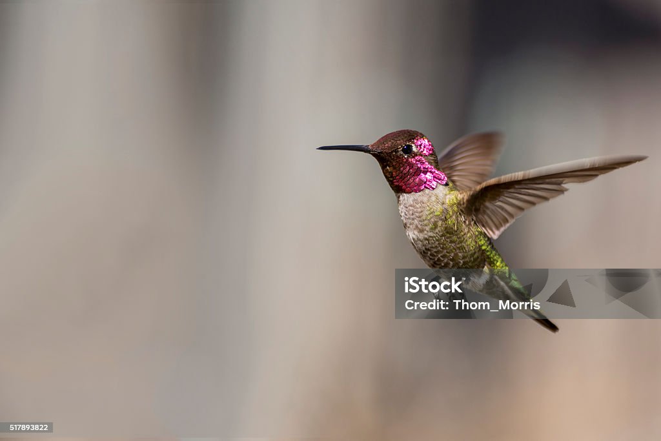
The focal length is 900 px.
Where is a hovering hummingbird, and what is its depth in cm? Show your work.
Pixel: (469, 201)
Edge pixels: (319, 148), (646, 157)
Size in pixels = √((646 - 319)² + (157 - 148)²) = 327 px
True size ≈ 10.4 cm
Distance from the camera = focal length × true size / size in pixels = 900 × 10.4 / 327 = 28.6 cm
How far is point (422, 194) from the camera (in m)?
0.279
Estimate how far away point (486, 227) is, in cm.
30.9
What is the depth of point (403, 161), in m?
0.268
